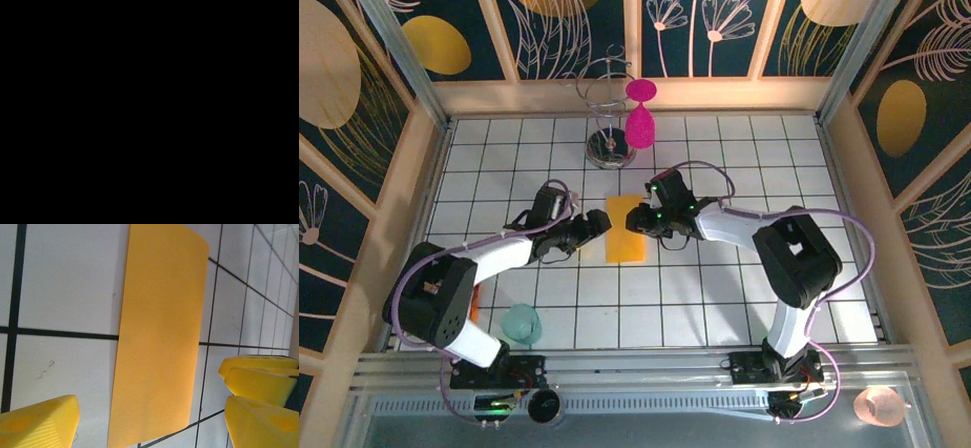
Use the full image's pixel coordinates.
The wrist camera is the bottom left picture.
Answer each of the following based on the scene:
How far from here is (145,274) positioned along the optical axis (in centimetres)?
15.2

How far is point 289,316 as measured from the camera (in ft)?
1.724

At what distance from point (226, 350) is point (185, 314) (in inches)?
4.45

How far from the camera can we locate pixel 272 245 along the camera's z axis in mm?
365

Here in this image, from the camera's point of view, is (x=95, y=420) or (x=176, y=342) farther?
(x=176, y=342)

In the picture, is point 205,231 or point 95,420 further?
point 205,231

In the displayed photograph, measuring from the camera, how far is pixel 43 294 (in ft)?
0.339

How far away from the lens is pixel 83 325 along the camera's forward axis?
0.396 feet

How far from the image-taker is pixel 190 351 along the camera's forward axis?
0.206 metres

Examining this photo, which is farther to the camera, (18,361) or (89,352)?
(89,352)

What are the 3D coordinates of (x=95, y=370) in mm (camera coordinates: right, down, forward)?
(-38, 24, 130)

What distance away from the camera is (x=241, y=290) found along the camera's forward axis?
284 mm

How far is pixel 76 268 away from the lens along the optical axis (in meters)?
0.114

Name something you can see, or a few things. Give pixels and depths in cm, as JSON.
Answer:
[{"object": "paper", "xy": [158, 341], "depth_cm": 17.0}]

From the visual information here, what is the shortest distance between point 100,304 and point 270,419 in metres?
0.112

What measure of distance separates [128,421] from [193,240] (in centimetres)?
18.6

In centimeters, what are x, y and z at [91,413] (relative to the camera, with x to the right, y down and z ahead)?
(-4.1, 5.5, 13.1)

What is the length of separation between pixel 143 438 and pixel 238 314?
0.740 feet
